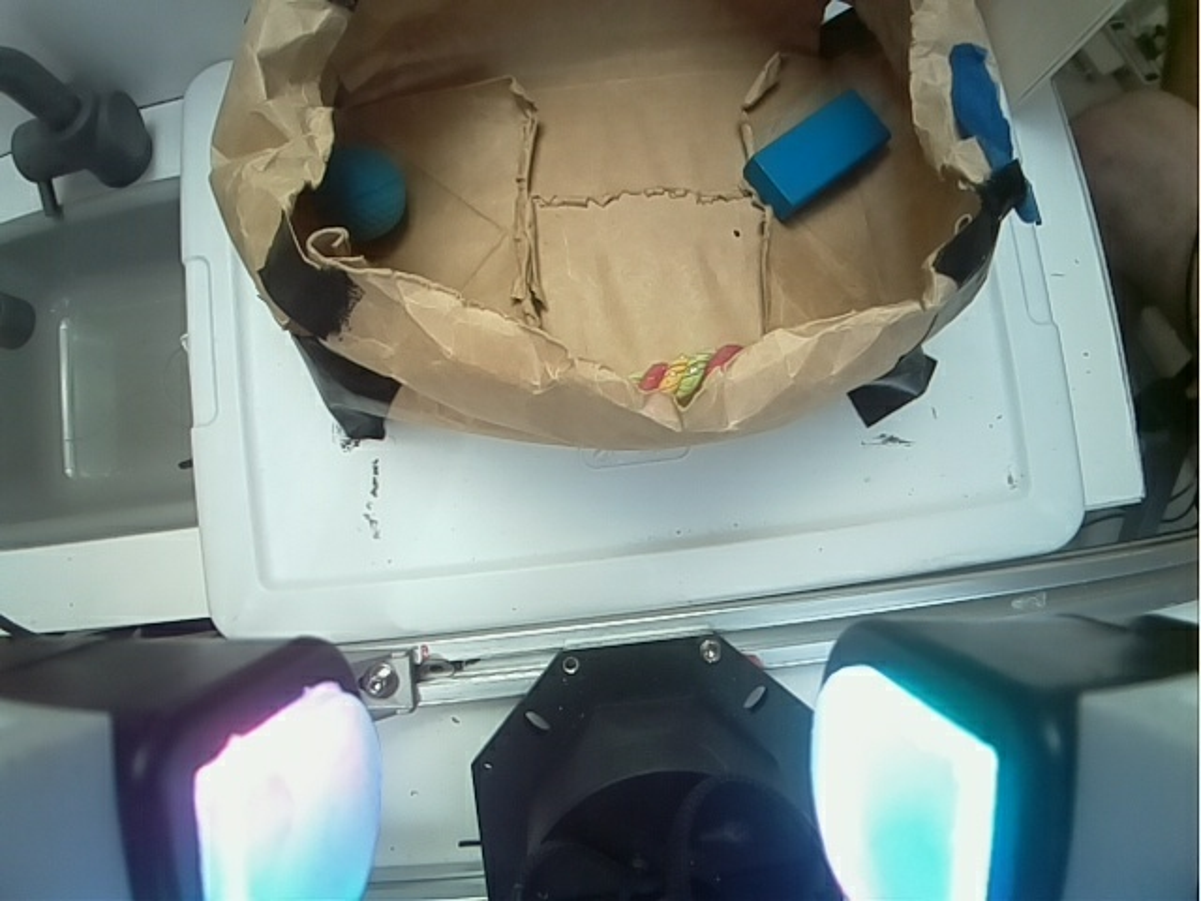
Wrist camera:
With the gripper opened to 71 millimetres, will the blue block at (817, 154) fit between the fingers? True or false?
True.
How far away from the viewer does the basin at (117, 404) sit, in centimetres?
Approx. 32.6 centimetres.
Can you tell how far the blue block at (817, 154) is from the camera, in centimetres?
Approx. 26.4 centimetres.
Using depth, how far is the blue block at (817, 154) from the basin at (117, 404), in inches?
Approx. 14.8 inches.
